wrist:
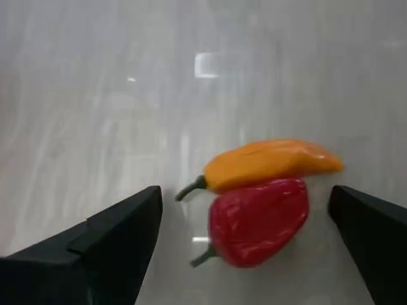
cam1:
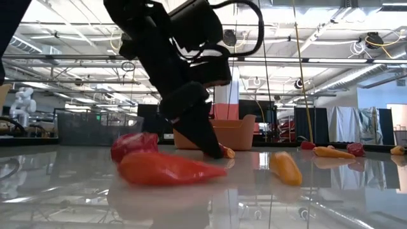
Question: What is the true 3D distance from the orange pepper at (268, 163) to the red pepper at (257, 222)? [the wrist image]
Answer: Around 22mm, point to point.

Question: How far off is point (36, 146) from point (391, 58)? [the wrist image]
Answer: Looks like 160mm.

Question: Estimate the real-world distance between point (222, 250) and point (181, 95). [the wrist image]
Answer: Roughly 68mm in a straight line.

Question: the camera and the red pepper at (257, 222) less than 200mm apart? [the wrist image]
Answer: yes

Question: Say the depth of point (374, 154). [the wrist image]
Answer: Its depth is about 103mm.

